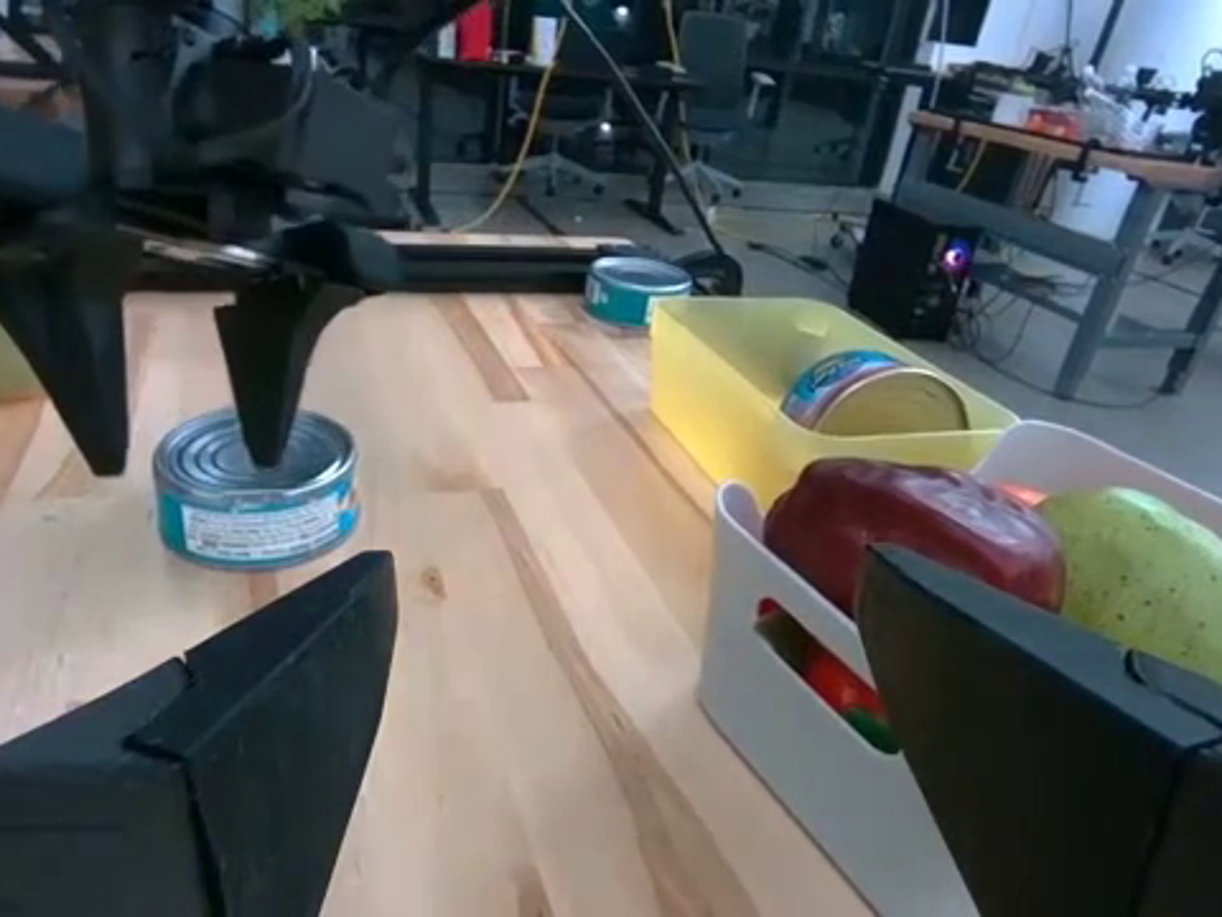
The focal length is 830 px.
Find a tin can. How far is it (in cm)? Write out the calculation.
Position in the image: (255, 490)
Edge pixels: (156, 489), (355, 489)
Size in the image = 355 − 156 = 199 px
Actual size ≈ 7.8 cm
Depth = focal length × actual size / size in the image = 830 × 7.8 / 199 = 32.5 cm
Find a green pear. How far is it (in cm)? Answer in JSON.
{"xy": [1162, 584], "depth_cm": 22.4}
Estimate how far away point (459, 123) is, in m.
4.305
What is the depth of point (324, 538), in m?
0.352
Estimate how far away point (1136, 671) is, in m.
0.070
